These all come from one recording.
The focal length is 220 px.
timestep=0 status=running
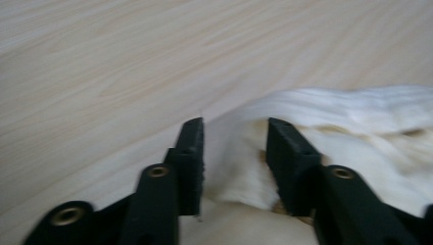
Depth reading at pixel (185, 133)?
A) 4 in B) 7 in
A
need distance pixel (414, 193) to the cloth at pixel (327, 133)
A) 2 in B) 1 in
A
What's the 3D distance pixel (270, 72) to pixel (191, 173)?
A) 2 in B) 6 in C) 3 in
B
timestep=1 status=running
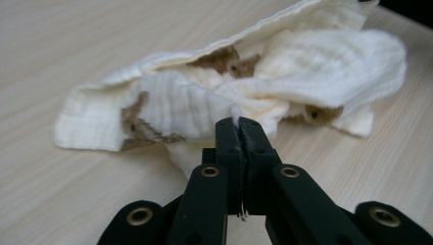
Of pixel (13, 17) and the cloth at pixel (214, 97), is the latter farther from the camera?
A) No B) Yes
A
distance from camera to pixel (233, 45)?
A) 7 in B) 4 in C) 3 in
A
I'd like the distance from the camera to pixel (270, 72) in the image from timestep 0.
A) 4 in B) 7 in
B
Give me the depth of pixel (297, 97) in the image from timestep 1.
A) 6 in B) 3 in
A
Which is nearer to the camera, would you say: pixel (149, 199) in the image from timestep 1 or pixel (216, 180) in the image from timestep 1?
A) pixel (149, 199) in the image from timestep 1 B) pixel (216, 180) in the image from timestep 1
B
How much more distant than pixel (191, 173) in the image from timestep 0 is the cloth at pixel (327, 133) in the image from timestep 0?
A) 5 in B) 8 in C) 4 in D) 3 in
D
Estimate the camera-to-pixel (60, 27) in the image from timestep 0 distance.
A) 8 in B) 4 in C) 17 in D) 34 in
A
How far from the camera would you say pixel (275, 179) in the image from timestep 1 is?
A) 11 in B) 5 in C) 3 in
C
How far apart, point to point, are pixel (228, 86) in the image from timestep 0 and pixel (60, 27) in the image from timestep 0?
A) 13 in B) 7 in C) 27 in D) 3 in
B
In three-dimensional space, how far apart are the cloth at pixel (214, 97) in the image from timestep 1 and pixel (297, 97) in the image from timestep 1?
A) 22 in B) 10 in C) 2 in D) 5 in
C
